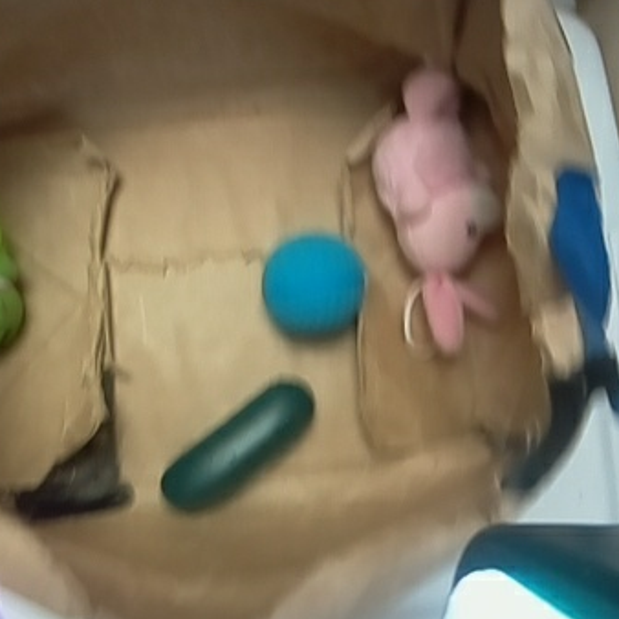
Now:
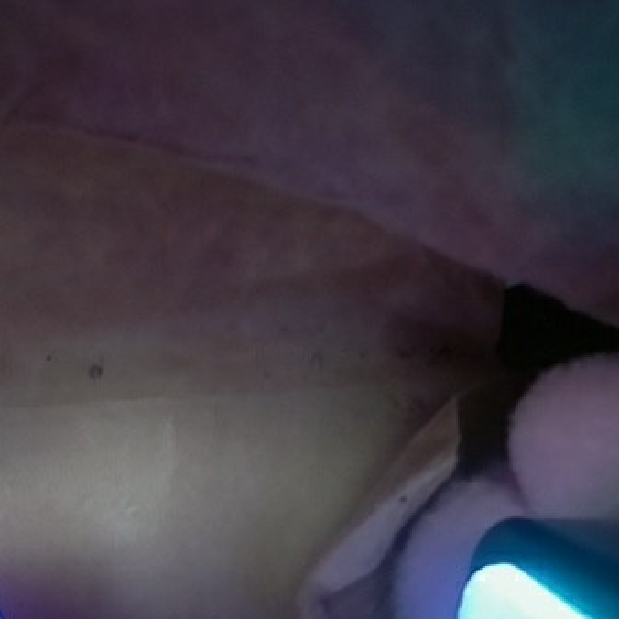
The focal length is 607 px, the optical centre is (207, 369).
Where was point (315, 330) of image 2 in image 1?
[345, 91]
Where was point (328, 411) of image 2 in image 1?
[350, 122]
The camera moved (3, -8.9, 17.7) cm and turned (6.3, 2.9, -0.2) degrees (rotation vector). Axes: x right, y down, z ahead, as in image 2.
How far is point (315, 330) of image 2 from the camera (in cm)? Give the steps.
In image 1: (345, 91)
Lens distortion: small
Without the rotation = (345, 91) rotated by (-6.3, -2.9, 0.2) degrees = (309, 171)
Shift in y = 171 - 330 = -159 px
Pixels from centre = 171 - 369 = -198 px
Depth = (focal length * move down - pixels from centre * move ahead) / shift = (607 * (-8.9) - (-198) * 17.7) / (-159) = (-5402.3 - (-3504.6)) / (-159) = -1897.7 / (-159) = 11.9 cm
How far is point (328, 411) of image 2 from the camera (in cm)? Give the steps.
In image 1: (350, 122)
Lens distortion: small
Without the rotation = (350, 122) rotated by (-6.3, -2.9, 0.2) degrees = (314, 199)
Shift in y = 199 - 411 = -212 px
Pixels from centre = 199 - 369 = -170 px
Depth = (focal length * move down - pixels from centre * move ahead) / shift = (607 * (-8.9) - (-170) * 17.7) / (-212) = (-5402.3 - (-3009)) / (-212) = -2393.3 / (-212) = 11.3 cm
